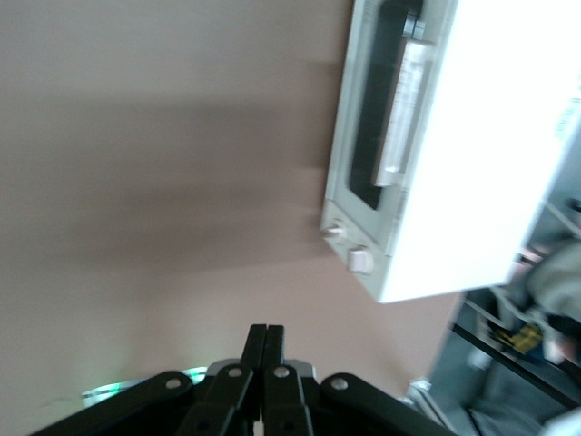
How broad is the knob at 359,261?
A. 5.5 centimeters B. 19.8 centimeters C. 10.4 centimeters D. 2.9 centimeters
D
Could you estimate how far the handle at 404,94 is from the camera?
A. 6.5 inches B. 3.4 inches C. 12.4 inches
C
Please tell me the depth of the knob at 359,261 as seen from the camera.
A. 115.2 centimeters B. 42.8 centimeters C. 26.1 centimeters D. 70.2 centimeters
B
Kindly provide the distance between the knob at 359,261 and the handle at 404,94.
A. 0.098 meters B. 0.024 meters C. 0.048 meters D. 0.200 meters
D
